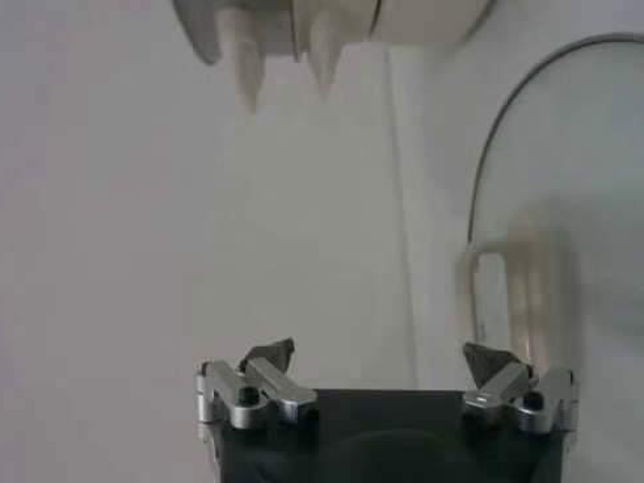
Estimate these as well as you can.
The camera is separated from pixel x=392, y=196 by 64.4 centimeters.
Seen from the camera, of pixel x=89, y=319 and the cover @ x=623, y=235 the further one is pixel x=89, y=319.
Seen from the camera, pixel x=302, y=305 lies at a depth of 64.7 centimeters.
In the real scene, the cover @ x=623, y=235 and pixel x=89, y=319 are separated by 66.7 centimeters, point to point.
From where the picture was taken, pixel x=240, y=341 is about 64.8 centimeters away.
The distance from the camera to pixel x=543, y=264 comes out to 27.6 centimeters.
The 3D distance between pixel x=329, y=200 and pixel x=388, y=273 comes to 14.1 centimeters.
The range from the camera to pixel x=329, y=200 is 64.6 centimeters.
